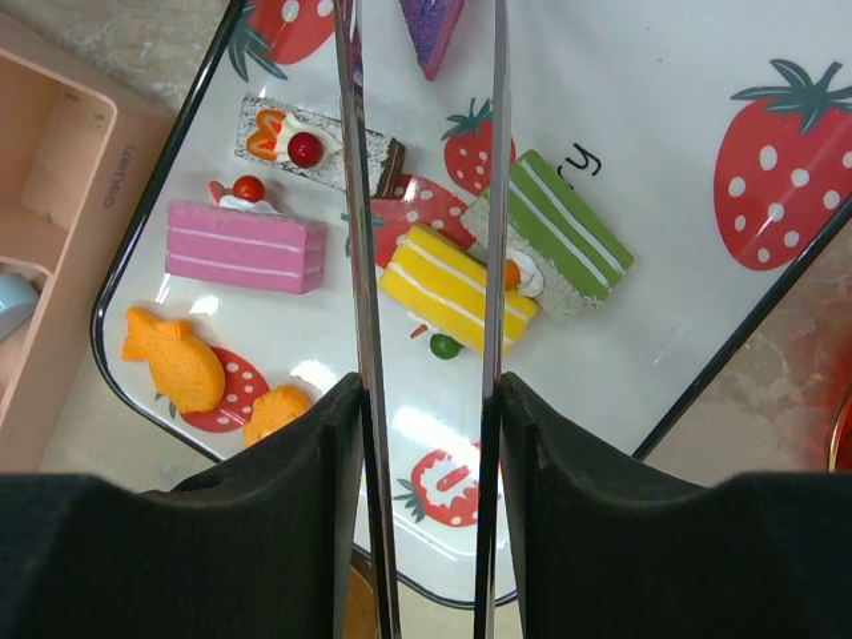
[request] Is the yellow cake seen at (433,278) beyond where the jaws end up after a 58 millimetres advance along their pointing direction? True or false?
[reply] true
[request] Fingertips to the green cake seen at (581,260), what's the distance (mm)?
[reply] Straight-line range from the fingertips to the green cake seen at (581,260): 94 millimetres.
[request] aligned with the yellow cake seen at (433,278) within 22 millimetres? True or false?
[reply] false
